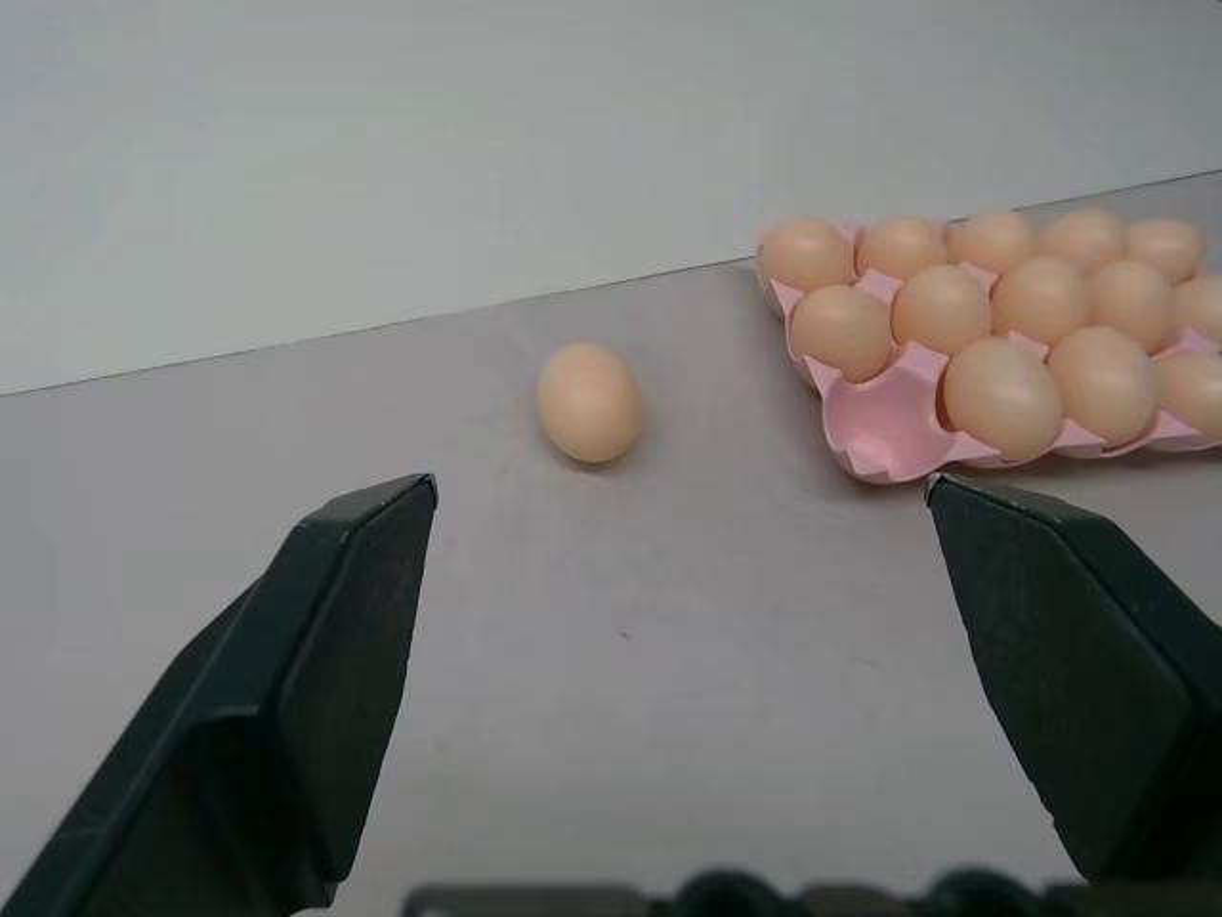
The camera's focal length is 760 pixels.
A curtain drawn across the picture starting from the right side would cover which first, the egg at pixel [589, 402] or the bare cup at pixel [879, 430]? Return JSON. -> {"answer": "the bare cup"}
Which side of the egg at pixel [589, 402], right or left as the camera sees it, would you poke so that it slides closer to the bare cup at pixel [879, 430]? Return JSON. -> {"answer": "left"}
